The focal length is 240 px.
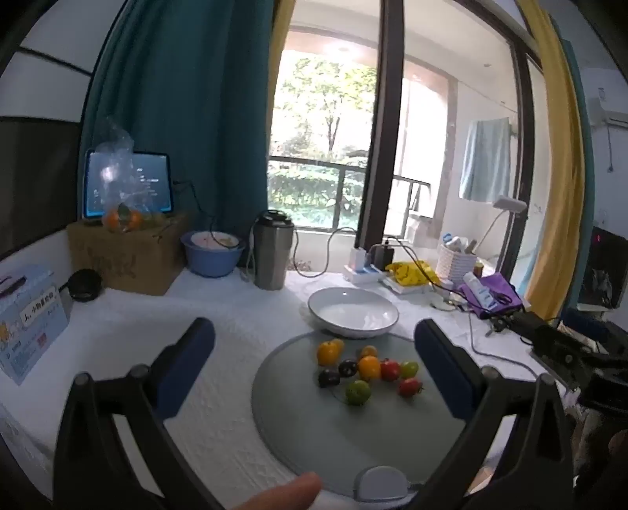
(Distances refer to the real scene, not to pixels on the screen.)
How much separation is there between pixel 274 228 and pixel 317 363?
0.912 feet

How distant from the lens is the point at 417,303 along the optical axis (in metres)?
0.563

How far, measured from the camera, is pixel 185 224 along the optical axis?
0.523 metres

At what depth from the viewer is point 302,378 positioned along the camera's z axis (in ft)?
0.942

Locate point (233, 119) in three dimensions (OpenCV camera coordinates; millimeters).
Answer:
(-188, -320, 492)

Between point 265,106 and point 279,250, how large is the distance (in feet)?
1.036

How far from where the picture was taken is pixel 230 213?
0.600 m

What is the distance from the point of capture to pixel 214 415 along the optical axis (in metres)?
0.201

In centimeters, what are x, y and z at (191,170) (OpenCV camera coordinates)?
(-31.9, -22.0, 55.4)

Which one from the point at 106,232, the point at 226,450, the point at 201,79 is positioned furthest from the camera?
the point at 201,79

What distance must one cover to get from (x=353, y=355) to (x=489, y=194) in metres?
1.773

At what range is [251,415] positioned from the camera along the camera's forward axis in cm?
21.6

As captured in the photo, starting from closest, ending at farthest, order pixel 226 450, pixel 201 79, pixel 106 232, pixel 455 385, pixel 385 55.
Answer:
pixel 455 385, pixel 226 450, pixel 106 232, pixel 201 79, pixel 385 55

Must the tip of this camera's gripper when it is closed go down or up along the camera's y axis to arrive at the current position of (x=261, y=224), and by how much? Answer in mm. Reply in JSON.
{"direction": "up", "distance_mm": 94}

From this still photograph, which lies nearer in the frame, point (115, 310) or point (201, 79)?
point (115, 310)

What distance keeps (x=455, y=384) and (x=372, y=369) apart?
0.249m

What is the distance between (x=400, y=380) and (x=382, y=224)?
51.0cm

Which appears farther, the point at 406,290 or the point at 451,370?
the point at 406,290

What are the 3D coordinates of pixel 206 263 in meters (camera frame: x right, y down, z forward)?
(-0.231, 0.022, 0.491)

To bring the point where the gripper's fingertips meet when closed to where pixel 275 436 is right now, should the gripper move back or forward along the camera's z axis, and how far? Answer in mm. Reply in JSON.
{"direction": "forward", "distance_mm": 65}

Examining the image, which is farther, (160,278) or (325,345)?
(160,278)

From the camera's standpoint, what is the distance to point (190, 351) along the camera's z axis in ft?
0.270

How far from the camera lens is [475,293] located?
52.5cm

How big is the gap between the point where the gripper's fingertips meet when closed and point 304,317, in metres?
0.310

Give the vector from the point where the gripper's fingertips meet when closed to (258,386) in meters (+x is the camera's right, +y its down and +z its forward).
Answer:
(-0.065, 0.128, 0.128)

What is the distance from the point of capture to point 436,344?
8.6 centimetres

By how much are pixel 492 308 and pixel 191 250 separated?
29.97 inches
